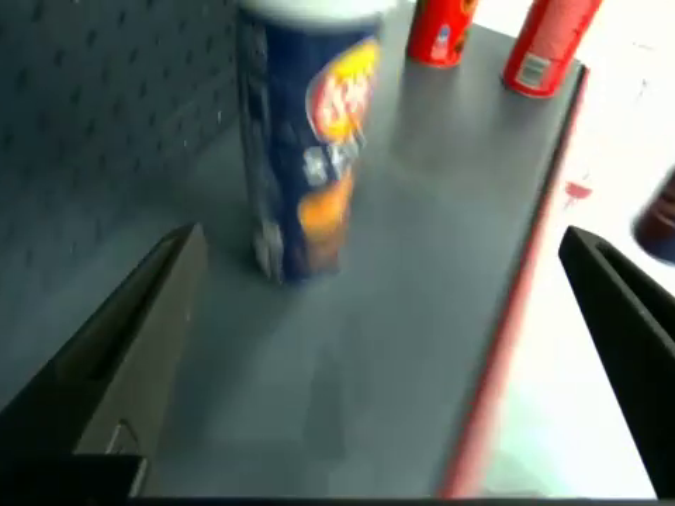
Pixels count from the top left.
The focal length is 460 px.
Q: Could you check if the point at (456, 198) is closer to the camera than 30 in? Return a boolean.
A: True
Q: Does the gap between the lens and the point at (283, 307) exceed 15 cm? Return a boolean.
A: True
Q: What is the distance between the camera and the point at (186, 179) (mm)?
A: Close to 402 mm.
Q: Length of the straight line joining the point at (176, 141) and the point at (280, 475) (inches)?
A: Just about 10.7 in.
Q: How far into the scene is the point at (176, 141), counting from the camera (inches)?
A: Depth: 15.3 in.
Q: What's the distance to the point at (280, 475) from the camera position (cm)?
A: The depth is 26.3 cm.
